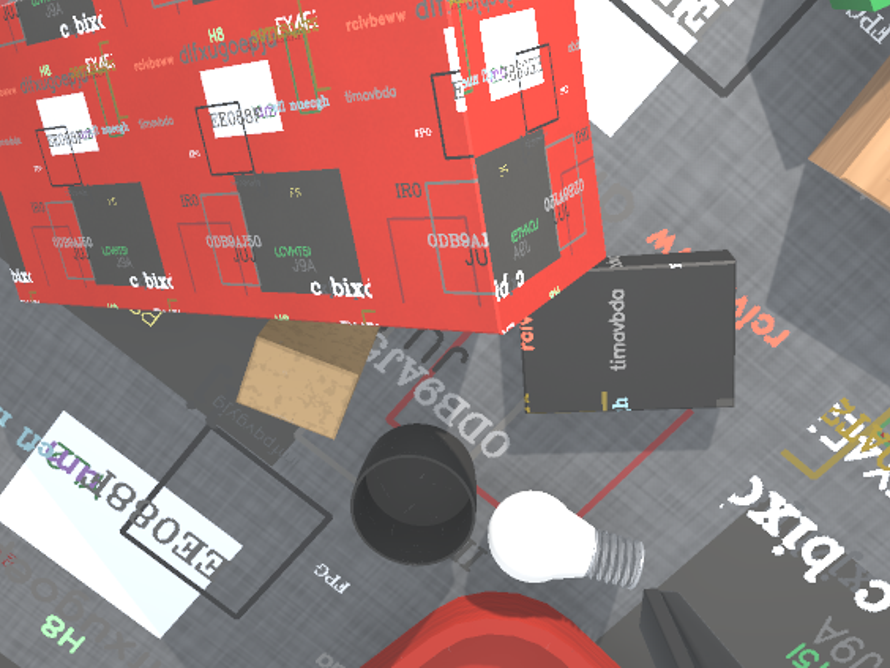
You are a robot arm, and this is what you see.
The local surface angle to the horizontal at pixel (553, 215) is 61°.
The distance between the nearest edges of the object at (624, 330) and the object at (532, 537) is 2.9cm.
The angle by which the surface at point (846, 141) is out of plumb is 0°.
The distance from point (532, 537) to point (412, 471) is 4.8cm.
